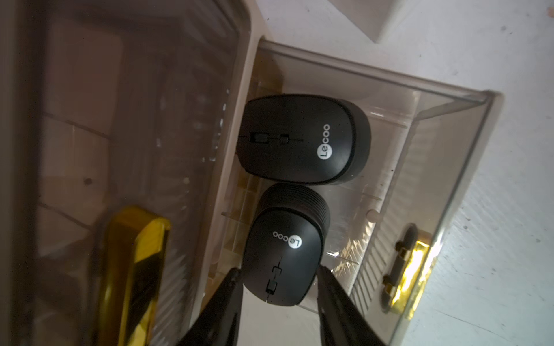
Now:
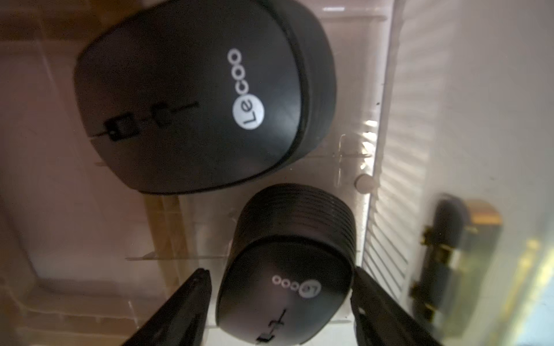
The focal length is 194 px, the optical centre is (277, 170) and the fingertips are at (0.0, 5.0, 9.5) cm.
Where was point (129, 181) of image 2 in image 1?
[244, 163]
